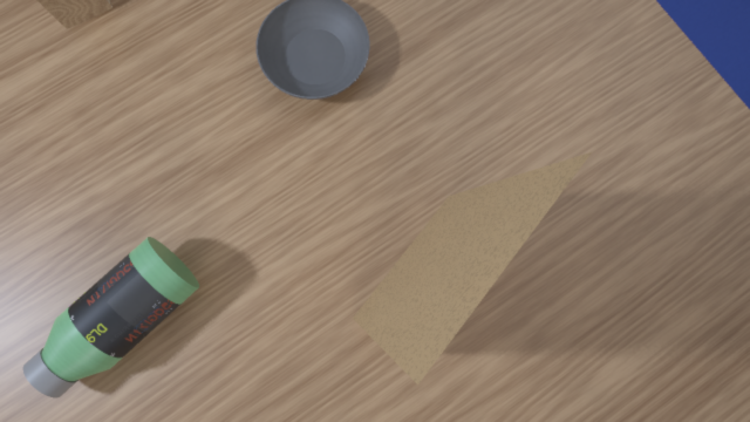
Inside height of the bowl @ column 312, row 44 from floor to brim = 1.7 centimeters
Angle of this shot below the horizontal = 79°
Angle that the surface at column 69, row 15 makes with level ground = 90°
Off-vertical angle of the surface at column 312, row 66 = 90°
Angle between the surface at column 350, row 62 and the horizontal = 30°
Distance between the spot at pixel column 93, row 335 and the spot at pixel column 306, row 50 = 24.2 centimeters
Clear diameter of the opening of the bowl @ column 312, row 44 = 8.0 centimeters
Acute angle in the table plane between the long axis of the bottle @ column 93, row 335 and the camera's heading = 45°
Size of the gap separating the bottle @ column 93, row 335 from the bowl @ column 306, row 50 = 13.3 centimeters
